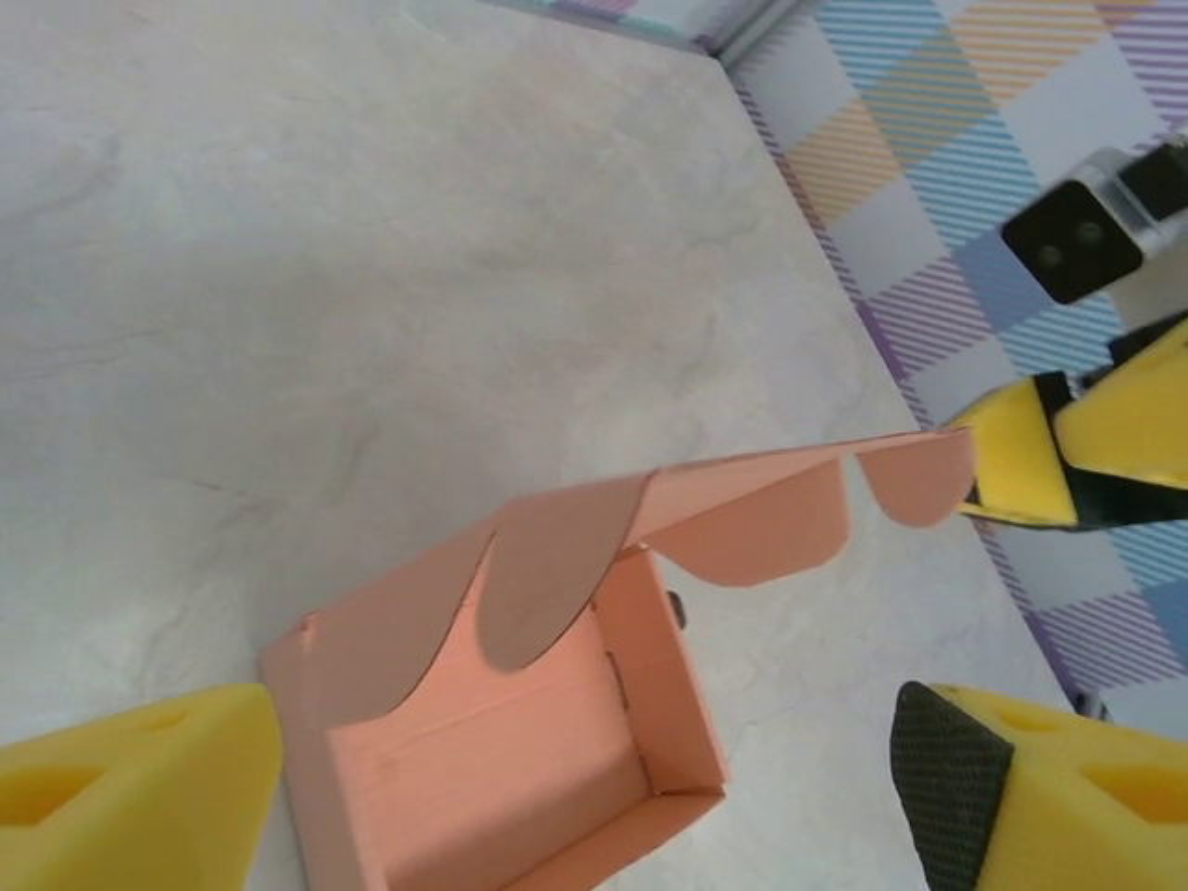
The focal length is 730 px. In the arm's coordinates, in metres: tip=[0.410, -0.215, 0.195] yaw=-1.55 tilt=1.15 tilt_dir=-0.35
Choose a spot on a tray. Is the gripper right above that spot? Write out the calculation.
Tray: at (503, 761)
Spot straight below the gripper: (205, 826)
Offset right in the picture: about 0.100 m
Offset up in the picture: about 0.027 m
Picture right, in the arm's axes = (cos(yaw), sin(yaw)) = (cos(-1.55), sin(-1.55)) = (0.021, -1.000)
Picture up, in the arm's axes = (-sin(yaw), cos(yaw)) = (1.000, 0.021)
Move = offset right * picture right + offset up * picture up = 0.100 * (0.021, -1.000) + 0.027 * (1.000, 0.021) = (0.029, -0.099) m
New position = tip + move = (0.410, -0.215) + (0.029, -0.099) = (0.439, -0.314) m
Distance to move = sqrt(0.029^2 + (-0.099)^2) = 0.103 m
Lined up (within 0.02 m)? 0.103 >= 0.02, so no
